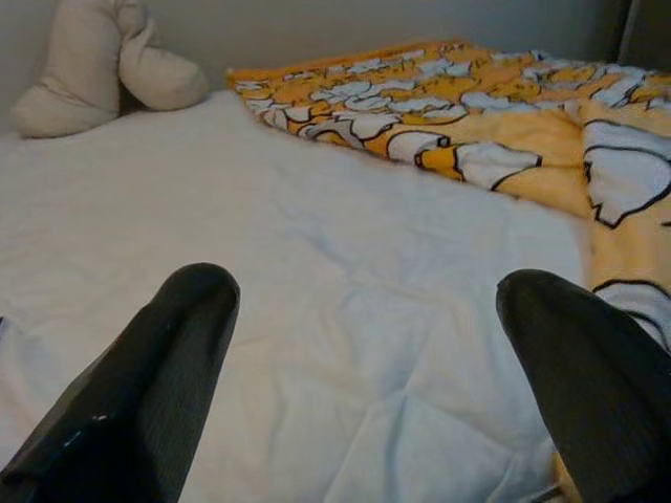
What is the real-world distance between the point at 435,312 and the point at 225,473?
0.210 metres

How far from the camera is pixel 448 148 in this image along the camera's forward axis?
23.45 inches

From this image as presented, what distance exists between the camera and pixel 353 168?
651 millimetres

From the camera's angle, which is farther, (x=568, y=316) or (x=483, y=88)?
(x=483, y=88)

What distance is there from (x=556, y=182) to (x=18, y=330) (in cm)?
59.3

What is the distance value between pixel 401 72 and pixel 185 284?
44.20 inches

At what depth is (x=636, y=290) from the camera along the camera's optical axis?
349mm

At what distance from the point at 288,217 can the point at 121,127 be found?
0.670 metres

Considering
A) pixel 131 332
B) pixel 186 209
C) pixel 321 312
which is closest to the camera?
pixel 131 332

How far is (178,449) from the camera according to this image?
0.073m

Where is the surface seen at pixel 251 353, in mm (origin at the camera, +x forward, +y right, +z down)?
(365, -73, 86)

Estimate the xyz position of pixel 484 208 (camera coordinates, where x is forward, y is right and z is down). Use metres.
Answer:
(0.507, 0.176, -0.053)

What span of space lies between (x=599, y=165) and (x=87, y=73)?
107.0 cm

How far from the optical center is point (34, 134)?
98.6 cm

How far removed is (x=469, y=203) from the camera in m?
0.521

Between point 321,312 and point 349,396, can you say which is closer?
point 349,396

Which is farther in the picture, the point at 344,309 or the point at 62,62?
the point at 62,62

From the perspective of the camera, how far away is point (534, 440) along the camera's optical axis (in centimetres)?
31.1

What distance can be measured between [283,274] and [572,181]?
1.129 feet

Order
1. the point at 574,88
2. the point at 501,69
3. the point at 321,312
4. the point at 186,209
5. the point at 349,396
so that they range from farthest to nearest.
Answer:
the point at 501,69 → the point at 574,88 → the point at 186,209 → the point at 321,312 → the point at 349,396

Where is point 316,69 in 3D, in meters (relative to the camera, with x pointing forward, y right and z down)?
(1.227, -0.059, -0.527)

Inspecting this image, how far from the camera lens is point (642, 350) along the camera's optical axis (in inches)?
2.58

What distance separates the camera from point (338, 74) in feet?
3.775
